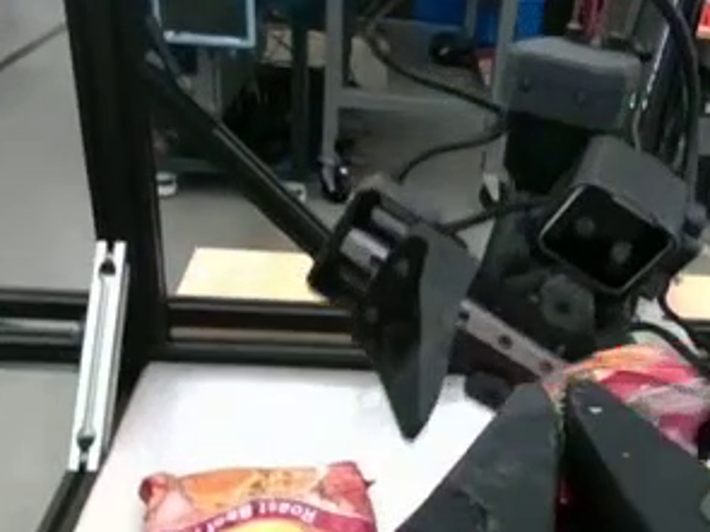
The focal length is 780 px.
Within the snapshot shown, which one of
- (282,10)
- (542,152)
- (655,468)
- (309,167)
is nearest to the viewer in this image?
(655,468)

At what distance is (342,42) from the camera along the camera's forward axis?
264.9cm

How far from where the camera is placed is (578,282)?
0.313m

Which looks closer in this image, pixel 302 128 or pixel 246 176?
pixel 246 176

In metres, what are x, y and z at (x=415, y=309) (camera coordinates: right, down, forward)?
(0.022, 0.016, 0.280)

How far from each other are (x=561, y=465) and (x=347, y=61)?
2749 millimetres

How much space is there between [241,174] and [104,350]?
0.149 m

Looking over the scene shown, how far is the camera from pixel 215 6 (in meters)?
2.501

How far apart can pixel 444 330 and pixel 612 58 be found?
165 mm

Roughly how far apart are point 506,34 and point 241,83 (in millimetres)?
988

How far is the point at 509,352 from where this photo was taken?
0.311 m

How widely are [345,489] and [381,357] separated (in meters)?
0.191

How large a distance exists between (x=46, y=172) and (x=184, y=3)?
2.774ft

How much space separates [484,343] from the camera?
313mm

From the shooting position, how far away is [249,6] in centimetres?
247.4

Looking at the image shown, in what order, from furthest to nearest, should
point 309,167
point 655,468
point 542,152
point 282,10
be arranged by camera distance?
point 309,167, point 282,10, point 542,152, point 655,468

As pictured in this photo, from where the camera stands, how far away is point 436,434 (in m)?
0.556

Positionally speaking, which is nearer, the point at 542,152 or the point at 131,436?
the point at 542,152

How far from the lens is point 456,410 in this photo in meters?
0.580

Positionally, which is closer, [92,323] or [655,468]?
[655,468]

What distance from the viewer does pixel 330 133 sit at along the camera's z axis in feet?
9.037

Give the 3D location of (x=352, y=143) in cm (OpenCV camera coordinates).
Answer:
(0.2, -48.4, 312.4)

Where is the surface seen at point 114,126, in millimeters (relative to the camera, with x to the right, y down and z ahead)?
(-150, -89, 524)
